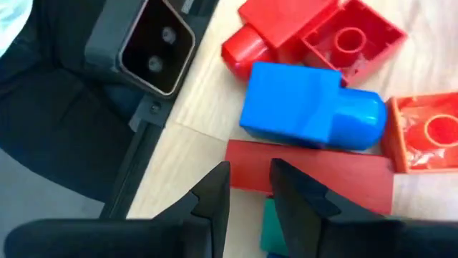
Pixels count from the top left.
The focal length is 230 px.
Would you disagree or agree with calling it a mistake to say the orange block at [420, 136] is left of the gripper from the camera's view?

agree

If the gripper and the orange block at [420, 136] were listed in the camera's left-to-right order, would the orange block at [420, 136] come first?

no

